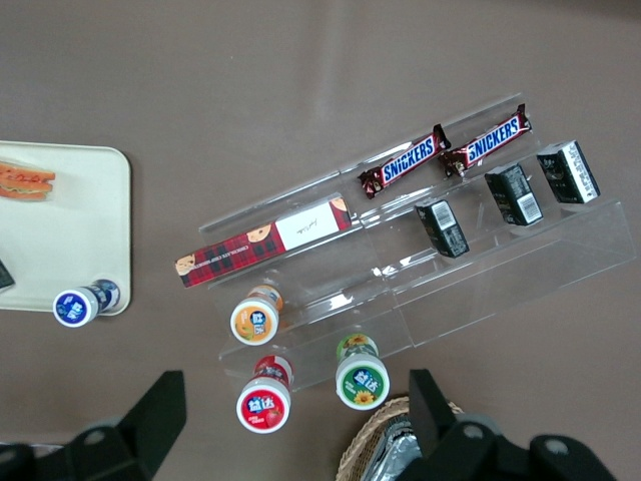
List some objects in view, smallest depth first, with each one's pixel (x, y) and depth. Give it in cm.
1. chocolate candy bar: [565, 167], 45.2 cm
2. small black box: [512, 192], 45.5 cm
3. small black box: [437, 217], 45.6 cm
4. red plaid cookie box: [311, 222], 49.3 cm
5. chocolate candy bar: [458, 160], 54.5 cm
6. chocolate candy bar: [373, 180], 54.9 cm
7. wicker basket: [356, 460], 58.5 cm
8. white tray: [79, 235], 61.0 cm
9. chocolate candy bar: [6, 280], 61.0 cm

